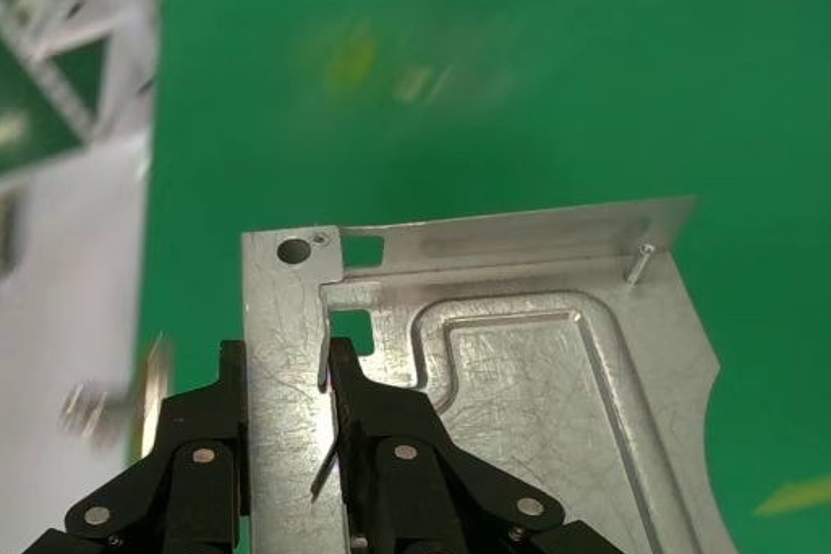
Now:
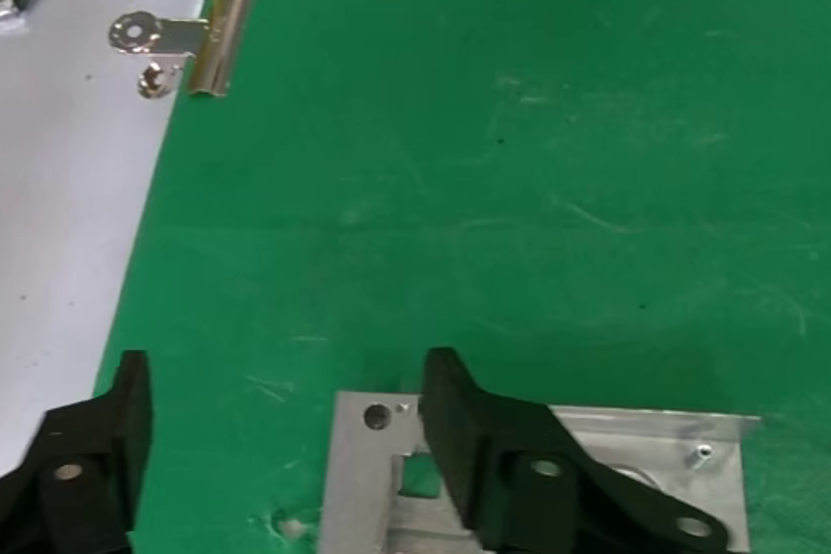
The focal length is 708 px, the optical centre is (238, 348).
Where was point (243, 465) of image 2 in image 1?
out of view
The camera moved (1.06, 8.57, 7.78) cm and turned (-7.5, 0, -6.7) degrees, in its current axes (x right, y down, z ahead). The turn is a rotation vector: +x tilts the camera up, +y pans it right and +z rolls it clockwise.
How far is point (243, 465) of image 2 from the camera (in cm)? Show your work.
Same point in image 1: out of view, so can't triangulate
Depth ≈ 23.9 cm
